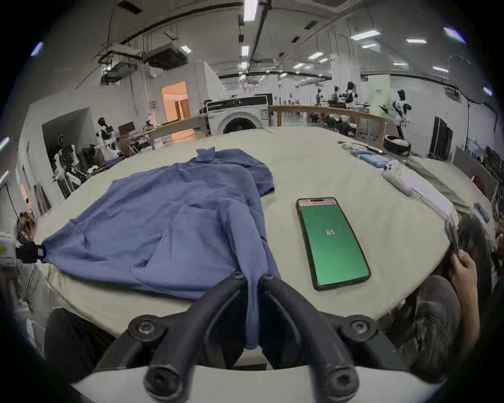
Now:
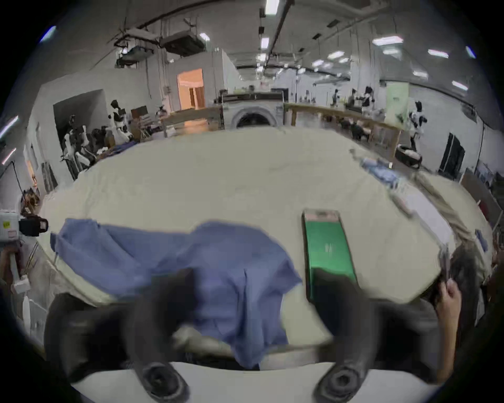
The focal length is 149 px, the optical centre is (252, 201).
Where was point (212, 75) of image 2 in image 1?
[196, 86]
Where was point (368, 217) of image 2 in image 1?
[366, 199]
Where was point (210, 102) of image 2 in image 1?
[196, 112]
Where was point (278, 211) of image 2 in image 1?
[271, 202]
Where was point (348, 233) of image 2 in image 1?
[348, 216]
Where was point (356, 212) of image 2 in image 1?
[353, 196]
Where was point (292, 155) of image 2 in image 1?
[280, 151]
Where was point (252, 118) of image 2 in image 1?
[238, 125]
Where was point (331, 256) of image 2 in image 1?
[334, 238]
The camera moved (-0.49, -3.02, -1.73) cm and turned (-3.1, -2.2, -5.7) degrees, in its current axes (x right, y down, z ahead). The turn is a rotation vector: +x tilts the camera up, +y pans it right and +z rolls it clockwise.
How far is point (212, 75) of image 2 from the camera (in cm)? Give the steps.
Match in image 1: (196, 86)
Lens distortion: too large to triangulate
Estimated depth ≈ 427.4 cm
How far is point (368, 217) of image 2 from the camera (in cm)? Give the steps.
Match in image 1: (366, 199)
Lens distortion: too large to triangulate
Estimated depth ≈ 28.8 cm
